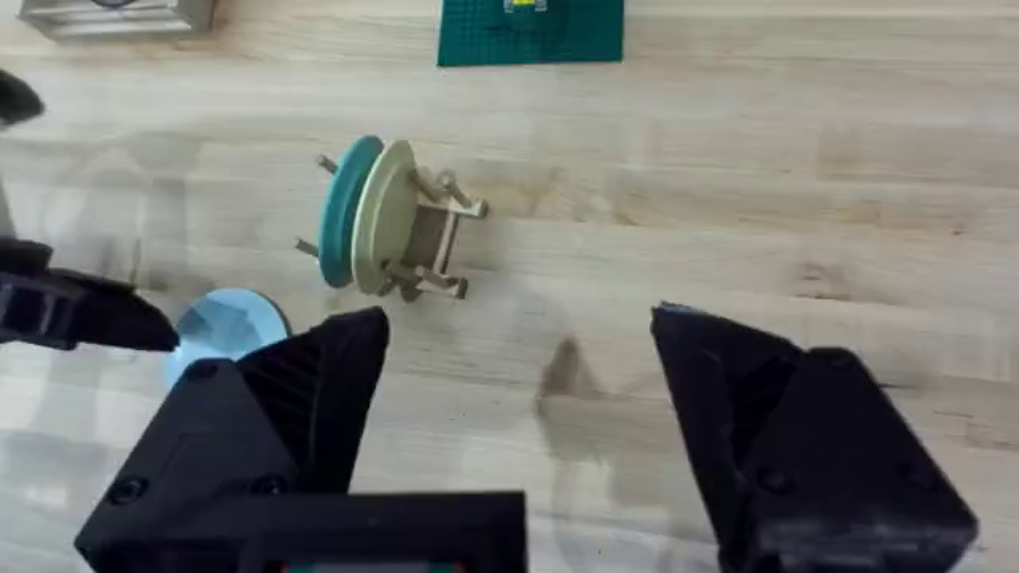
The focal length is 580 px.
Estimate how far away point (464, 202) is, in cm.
47.0
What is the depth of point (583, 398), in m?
0.441
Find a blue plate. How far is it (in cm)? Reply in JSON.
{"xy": [362, 153], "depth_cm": 39.6}
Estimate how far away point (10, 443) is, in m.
0.524
